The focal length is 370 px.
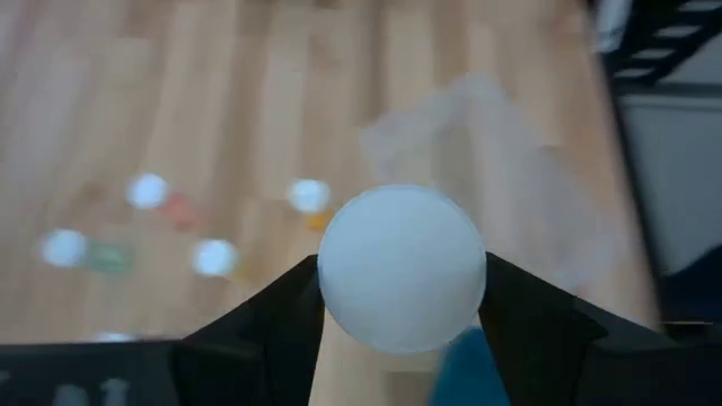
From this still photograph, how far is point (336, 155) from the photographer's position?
358 millimetres

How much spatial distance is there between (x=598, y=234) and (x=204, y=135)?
1.277 ft

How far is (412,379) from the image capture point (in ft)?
0.96

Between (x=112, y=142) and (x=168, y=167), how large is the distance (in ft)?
0.22

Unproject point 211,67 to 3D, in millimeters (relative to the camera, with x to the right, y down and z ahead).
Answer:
(-164, -150, 390)

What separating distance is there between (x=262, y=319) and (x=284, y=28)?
0.41 metres

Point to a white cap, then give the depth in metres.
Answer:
[403, 268], 0.092 metres

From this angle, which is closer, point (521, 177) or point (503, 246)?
point (503, 246)

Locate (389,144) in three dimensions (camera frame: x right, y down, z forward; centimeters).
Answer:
(2.5, -6.1, 36.3)

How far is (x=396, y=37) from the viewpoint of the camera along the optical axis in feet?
1.33

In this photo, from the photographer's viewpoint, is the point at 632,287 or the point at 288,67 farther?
the point at 288,67

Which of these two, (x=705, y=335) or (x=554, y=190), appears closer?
(x=705, y=335)

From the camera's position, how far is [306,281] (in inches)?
3.38

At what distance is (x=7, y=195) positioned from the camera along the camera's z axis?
0.34 meters

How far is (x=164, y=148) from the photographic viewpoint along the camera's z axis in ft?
1.18

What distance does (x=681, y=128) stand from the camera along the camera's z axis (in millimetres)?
375

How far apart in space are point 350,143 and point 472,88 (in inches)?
5.70

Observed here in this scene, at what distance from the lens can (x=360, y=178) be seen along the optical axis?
1.151 feet
